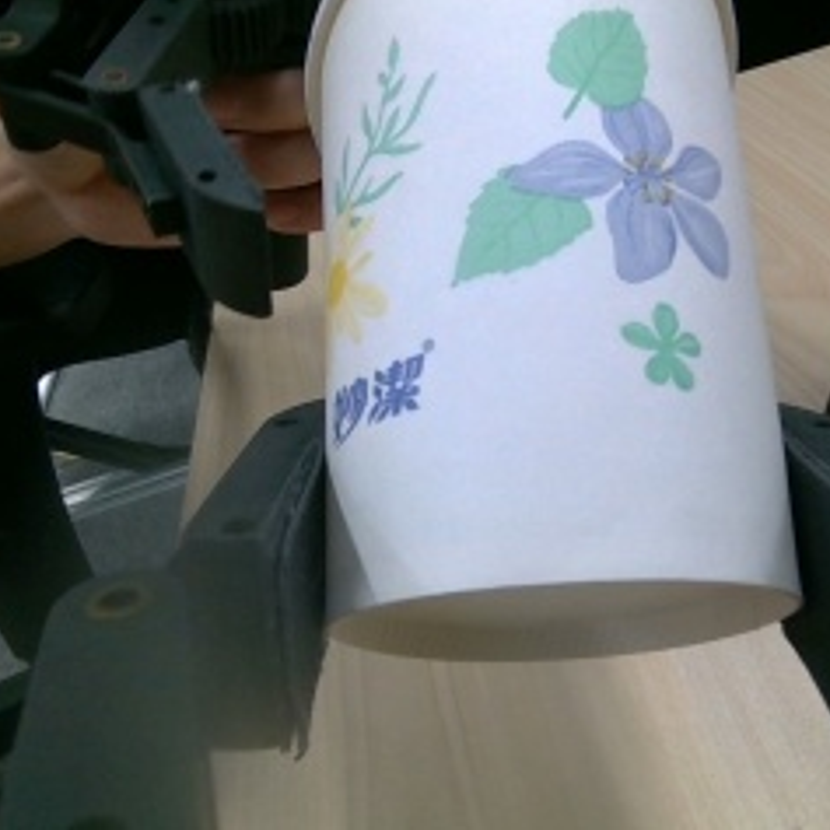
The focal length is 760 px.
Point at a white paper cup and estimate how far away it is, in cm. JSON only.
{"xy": [558, 499], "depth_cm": 6.1}
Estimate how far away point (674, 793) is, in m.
0.168
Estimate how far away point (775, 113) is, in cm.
41.5
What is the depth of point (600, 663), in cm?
19.6
